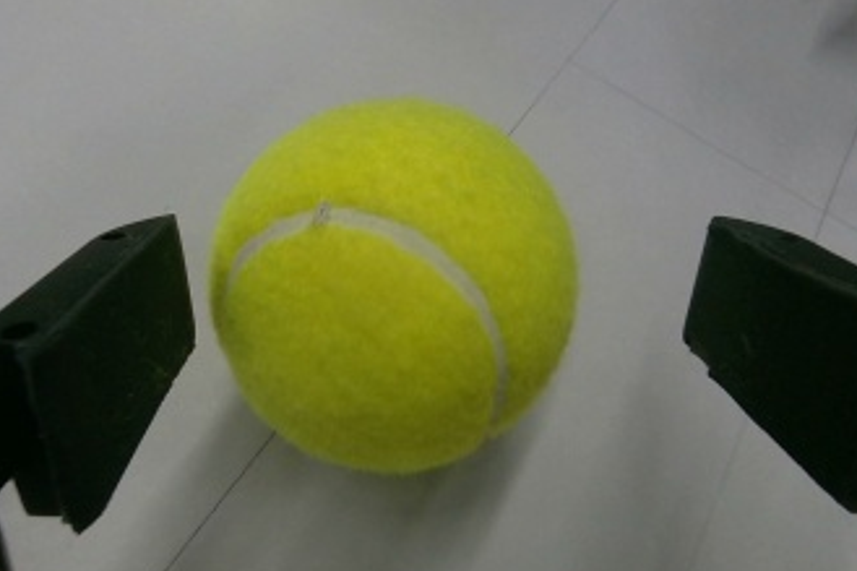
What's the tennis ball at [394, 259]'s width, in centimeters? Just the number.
5.9
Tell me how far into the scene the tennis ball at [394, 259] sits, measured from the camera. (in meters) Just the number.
0.077
